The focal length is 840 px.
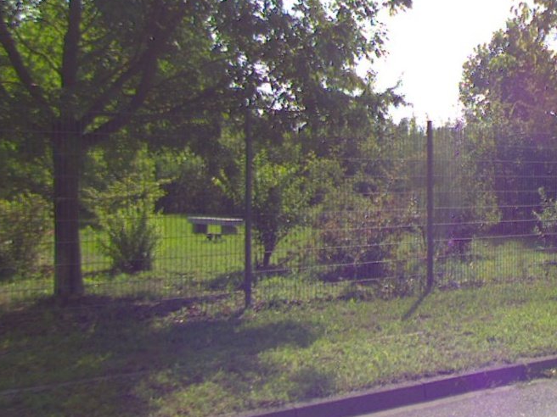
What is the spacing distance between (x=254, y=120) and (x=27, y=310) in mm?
3146

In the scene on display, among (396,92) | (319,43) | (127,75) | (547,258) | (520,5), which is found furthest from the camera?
(396,92)

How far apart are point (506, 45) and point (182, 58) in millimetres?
25479

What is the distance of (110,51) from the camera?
9.91 meters

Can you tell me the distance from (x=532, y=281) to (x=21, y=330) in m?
6.02

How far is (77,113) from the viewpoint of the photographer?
1017 centimetres

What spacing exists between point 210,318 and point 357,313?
4.78ft

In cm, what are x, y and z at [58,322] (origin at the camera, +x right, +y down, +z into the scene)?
(-213, 108, 906)

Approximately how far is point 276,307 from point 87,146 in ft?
9.71

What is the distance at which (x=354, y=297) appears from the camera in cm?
949

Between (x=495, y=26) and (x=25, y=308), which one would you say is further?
(x=495, y=26)

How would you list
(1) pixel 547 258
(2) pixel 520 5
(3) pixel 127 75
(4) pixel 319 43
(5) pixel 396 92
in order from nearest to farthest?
(4) pixel 319 43 < (3) pixel 127 75 < (1) pixel 547 258 < (2) pixel 520 5 < (5) pixel 396 92

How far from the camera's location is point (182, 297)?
960cm

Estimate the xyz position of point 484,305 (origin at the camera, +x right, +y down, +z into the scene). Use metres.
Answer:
(2.21, 1.01, 8.88)

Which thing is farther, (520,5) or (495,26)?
(495,26)

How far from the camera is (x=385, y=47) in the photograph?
35.3 feet

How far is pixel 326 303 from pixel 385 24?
367 cm

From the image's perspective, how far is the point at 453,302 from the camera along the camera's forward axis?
923cm

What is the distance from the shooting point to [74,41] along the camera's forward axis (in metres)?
10.5

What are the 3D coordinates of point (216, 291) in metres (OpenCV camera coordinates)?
(-0.69, 0.96, 10.52)

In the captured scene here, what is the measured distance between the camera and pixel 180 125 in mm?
10401

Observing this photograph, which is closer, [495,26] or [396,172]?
[396,172]

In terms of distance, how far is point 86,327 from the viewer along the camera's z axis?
8.52m
